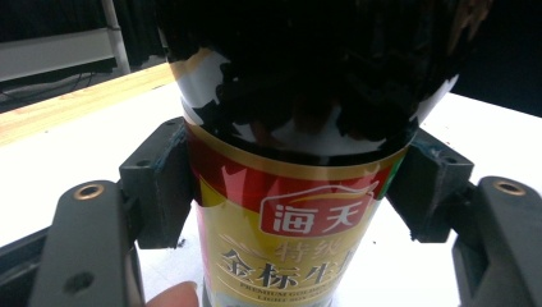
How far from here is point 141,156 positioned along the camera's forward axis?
77 mm

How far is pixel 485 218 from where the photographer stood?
0.210 feet

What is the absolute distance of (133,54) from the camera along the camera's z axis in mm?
1928

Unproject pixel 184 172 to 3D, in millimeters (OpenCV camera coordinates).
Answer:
(-27, 6, 89)

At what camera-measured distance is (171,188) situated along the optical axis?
3.17 inches

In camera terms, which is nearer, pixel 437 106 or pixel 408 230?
pixel 408 230

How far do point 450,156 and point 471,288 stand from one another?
3.5 centimetres

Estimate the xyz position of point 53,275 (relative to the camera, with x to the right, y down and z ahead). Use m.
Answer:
(-0.038, 0.022, 0.048)

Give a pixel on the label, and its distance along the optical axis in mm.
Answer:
(301, 236), 76 mm

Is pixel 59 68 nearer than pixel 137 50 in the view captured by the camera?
Yes

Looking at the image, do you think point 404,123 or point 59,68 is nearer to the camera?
point 404,123

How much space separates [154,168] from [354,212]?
54mm

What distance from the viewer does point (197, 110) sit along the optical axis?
0.204 ft

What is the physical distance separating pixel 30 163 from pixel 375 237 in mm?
279

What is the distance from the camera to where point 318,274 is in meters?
0.086

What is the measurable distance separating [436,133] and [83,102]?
42.5 cm

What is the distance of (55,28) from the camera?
1.486 m

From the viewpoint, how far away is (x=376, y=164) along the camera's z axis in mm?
66
